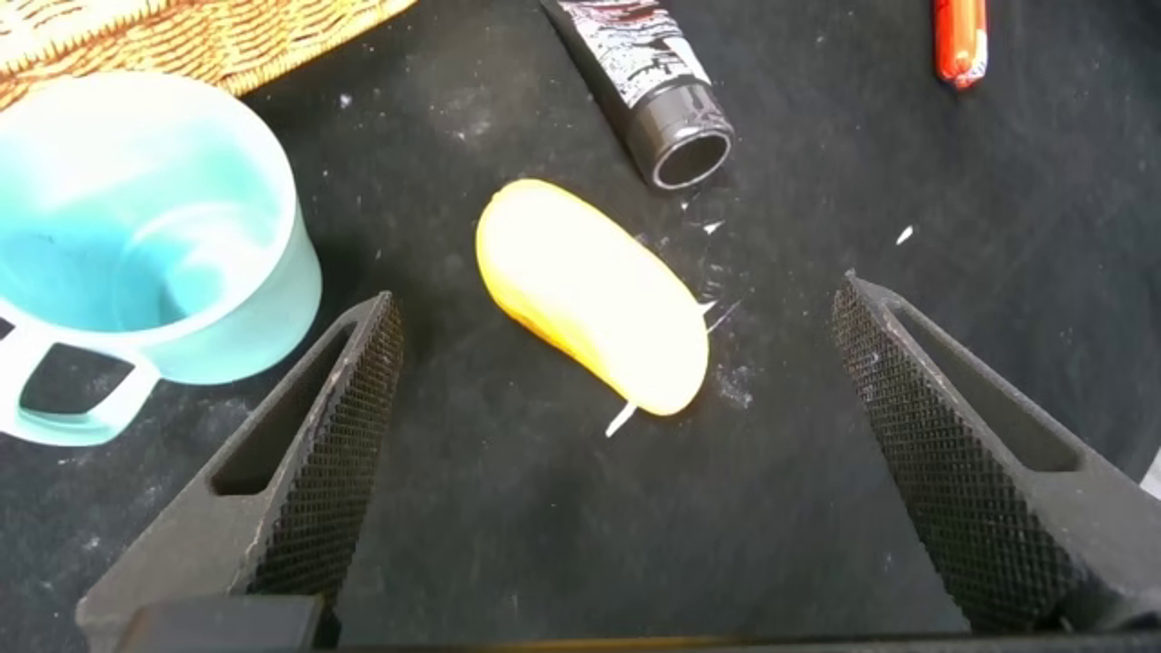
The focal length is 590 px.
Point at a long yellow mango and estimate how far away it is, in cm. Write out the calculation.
Location: (574, 278)
Edge pixels: (483, 212), (704, 370)
Size in pixels = √((704 - 483)² + (370 - 212)²) = 272 px
True size ≈ 11.5 cm
Distance from the camera = focal length · true size / size in pixels = 590 · 11.5 / 272 = 24.9 cm
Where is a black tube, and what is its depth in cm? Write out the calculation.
Location: (623, 37)
Edge pixels: (601, 103), (690, 50)
Size in pixels = √((690 - 601)² + (103 - 50)²) = 104 px
True size ≈ 5.1 cm
Distance from the camera = focal length · true size / size in pixels = 590 · 5.1 / 104 = 28.9 cm
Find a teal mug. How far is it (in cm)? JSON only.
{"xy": [164, 278], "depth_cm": 23.6}
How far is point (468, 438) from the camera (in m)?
0.25
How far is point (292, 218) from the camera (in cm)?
16.3
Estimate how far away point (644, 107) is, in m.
0.28
